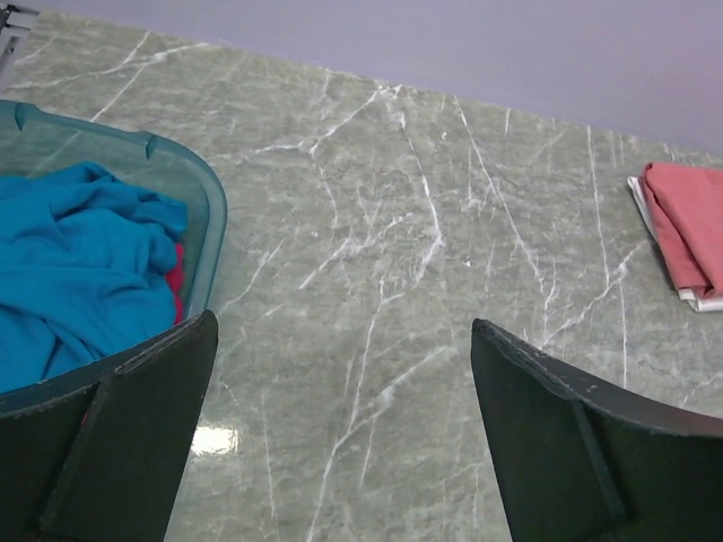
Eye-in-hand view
**Question:** Can you tell me which is farther away, the point at column 611, row 55 or the point at column 423, row 424?
**Answer:** The point at column 611, row 55

**Question:** The point at column 442, row 453 is it farther from camera than the point at column 478, row 60?
**Answer:** No

**Question:** What's the front-to-back distance from the point at column 229, row 181 to the point at column 450, row 197, relative to the camera?
**Answer:** ~8.0 centimeters

**Question:** Between the point at column 423, row 424 and the point at column 442, row 453, what's the distance?
**Answer:** ~3.0 centimeters

**Question:** How far do you reckon the point at column 611, row 55 is from the point at column 450, row 197?
**Answer:** ~32.6 centimeters

**Question:** How much distance separates the camera from the point at column 677, row 186?
**Answer:** ~61.0 centimeters

